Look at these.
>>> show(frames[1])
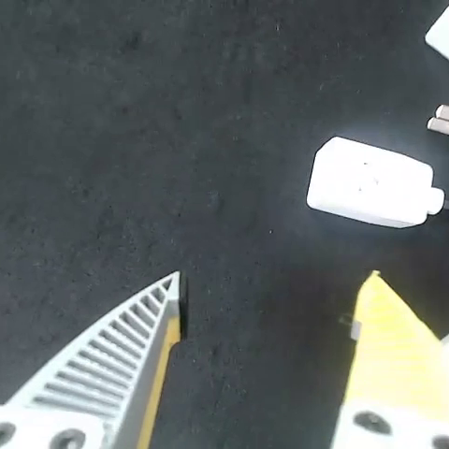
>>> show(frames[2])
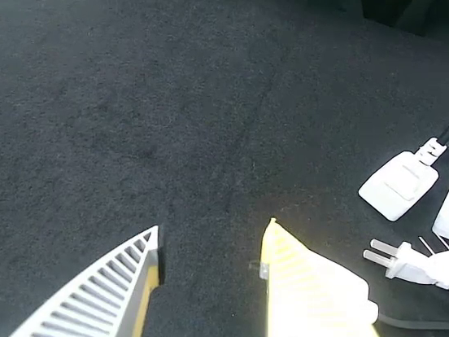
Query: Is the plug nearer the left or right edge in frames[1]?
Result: Right.
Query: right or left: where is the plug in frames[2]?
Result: Right.
